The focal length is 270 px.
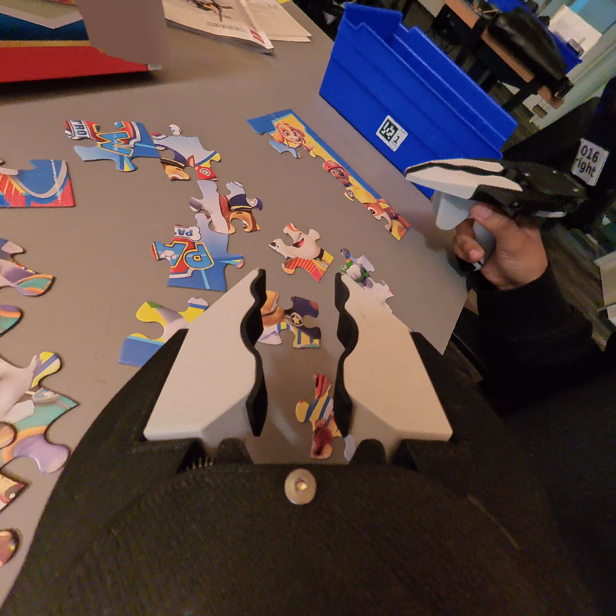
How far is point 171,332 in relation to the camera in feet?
0.60

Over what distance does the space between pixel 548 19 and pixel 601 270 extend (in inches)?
100.02

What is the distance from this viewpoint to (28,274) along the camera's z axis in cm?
16.1

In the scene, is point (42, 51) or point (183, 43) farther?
point (183, 43)

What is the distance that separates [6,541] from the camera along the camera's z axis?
11.8 centimetres

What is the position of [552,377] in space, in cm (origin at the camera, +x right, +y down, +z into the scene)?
(30.0, 8.5, 33.7)

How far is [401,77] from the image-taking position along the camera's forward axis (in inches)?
13.64

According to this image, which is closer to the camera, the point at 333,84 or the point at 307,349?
the point at 307,349

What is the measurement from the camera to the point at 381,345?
0.09 metres

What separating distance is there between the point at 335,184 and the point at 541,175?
210mm

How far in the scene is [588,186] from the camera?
0.829 ft

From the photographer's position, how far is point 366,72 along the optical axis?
0.37 m

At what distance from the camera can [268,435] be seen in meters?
0.18

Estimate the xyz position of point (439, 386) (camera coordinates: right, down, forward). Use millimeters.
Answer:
(36, 22, 75)

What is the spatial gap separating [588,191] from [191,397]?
1.214 ft

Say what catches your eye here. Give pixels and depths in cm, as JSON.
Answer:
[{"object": "grey table", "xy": [279, 96], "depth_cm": 37.0}, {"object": "blue bin", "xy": [418, 96], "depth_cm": 34.9}]

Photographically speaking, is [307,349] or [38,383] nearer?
[38,383]

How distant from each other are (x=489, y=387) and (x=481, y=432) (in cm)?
42.9
